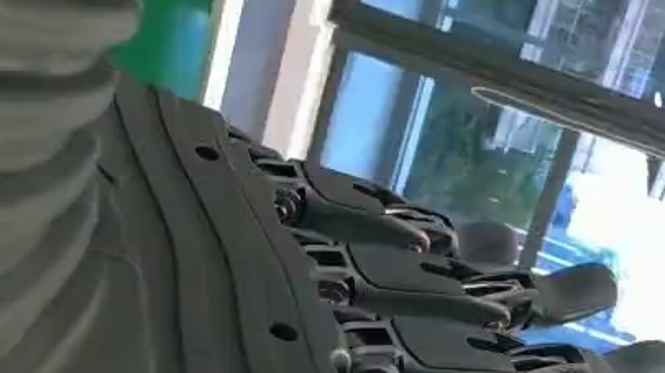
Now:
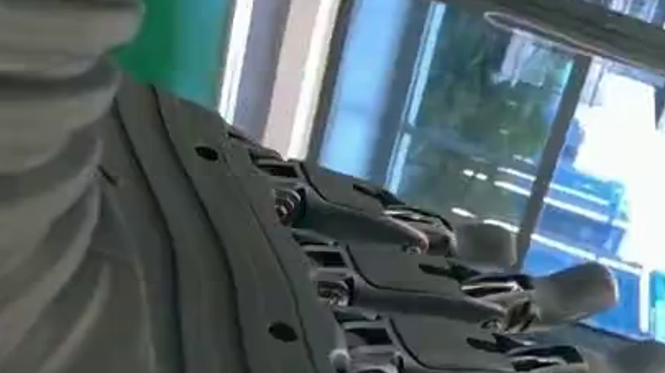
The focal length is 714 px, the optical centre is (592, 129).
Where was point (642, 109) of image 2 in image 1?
[636, 175]
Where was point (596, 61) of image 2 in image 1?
[586, 134]
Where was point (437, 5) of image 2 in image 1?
[426, 80]
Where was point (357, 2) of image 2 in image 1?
[344, 76]
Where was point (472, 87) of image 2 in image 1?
[464, 152]
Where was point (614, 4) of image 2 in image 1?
[607, 72]
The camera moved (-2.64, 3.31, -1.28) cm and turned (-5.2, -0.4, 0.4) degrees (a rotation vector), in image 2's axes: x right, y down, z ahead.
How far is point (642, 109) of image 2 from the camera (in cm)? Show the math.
Match in image 1: (636, 175)
Lens distortion: small
Corrected for the turn = (636, 175) rotated by (5.2, 0.4, -0.4) degrees = (641, 110)
Disparity in x = 641 - 642 = -1 px, too small to triangulate
Depth ~ 303.2 cm
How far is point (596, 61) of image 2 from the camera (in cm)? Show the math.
Match in image 1: (586, 134)
Lens distortion: small
Corrected for the turn = (586, 134) rotated by (5.2, 0.4, -0.4) degrees = (591, 69)
Disparity in y = 69 - 61 = 8 px, too small to triangulate
Depth ~ 298.0 cm
